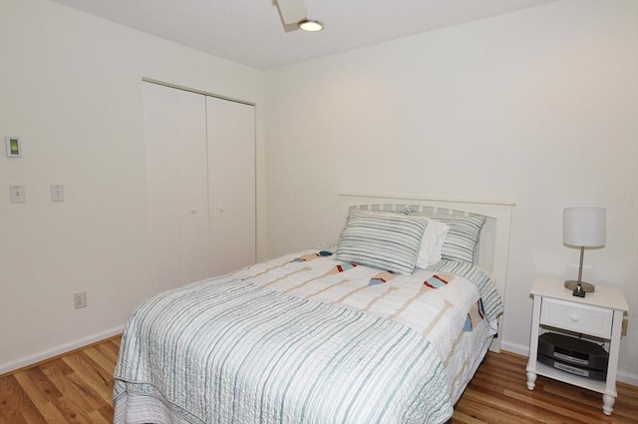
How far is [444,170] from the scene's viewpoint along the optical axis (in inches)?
105

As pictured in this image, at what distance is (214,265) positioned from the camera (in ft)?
11.3

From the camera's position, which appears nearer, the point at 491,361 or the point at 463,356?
the point at 463,356

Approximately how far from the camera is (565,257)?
2.27 meters

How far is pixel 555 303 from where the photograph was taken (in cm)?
201

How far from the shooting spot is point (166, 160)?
2.98m

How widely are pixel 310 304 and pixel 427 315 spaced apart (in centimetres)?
52

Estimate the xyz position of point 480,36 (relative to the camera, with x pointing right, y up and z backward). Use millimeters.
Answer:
(1116, 1208, -2445)

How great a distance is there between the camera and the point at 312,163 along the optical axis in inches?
135

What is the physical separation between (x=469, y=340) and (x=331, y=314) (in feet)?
2.52

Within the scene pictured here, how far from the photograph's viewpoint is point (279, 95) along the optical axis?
3607 mm

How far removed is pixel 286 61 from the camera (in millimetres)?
3387

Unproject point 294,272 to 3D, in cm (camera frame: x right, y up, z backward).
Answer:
(-15, -36, -212)

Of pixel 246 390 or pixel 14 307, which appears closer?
pixel 246 390

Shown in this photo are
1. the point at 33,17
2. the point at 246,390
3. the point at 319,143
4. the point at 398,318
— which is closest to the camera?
the point at 246,390

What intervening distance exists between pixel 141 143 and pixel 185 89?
0.64 meters

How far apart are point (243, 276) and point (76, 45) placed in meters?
1.95

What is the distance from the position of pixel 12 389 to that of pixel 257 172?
8.23 ft

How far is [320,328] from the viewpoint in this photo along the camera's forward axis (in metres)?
1.40

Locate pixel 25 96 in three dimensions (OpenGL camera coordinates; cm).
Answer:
(-182, 72, -220)

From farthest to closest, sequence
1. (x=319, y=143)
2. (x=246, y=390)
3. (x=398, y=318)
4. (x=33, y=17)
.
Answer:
1. (x=319, y=143)
2. (x=33, y=17)
3. (x=398, y=318)
4. (x=246, y=390)
